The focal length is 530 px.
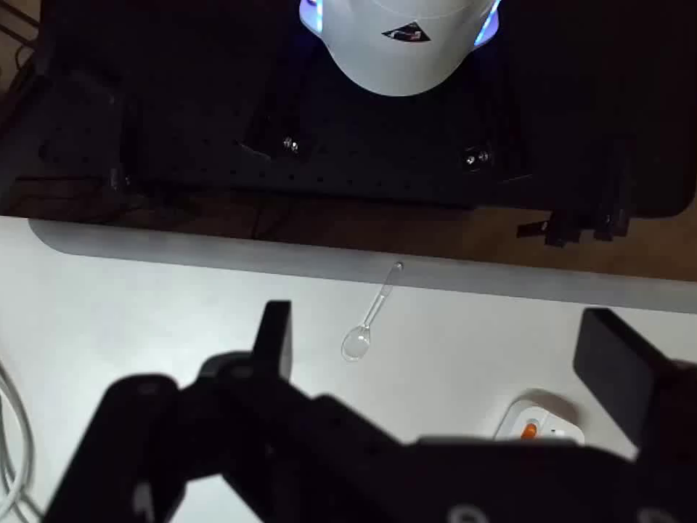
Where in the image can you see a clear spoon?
(368, 323)

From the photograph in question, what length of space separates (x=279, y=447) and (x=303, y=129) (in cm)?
48.9

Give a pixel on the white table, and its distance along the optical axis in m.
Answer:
(146,305), 0.579 m

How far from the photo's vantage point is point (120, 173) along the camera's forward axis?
0.533m

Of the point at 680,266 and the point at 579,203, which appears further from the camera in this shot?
the point at 680,266

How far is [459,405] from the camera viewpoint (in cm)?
59.2

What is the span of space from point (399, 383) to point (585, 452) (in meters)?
0.504

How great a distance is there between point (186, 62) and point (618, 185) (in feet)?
1.503

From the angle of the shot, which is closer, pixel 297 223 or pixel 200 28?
pixel 200 28

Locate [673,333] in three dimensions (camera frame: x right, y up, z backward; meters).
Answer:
(0.357, -0.080, -0.594)

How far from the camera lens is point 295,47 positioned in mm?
549

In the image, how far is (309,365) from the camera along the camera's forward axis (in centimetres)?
58.6

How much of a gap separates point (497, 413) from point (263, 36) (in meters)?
0.478

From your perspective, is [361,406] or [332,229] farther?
[332,229]

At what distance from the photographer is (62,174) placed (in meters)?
0.595

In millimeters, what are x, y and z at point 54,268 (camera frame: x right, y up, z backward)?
(-320, -8, -574)

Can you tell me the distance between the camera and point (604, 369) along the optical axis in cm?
14.7

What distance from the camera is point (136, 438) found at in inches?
3.61

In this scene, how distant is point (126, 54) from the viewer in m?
0.553
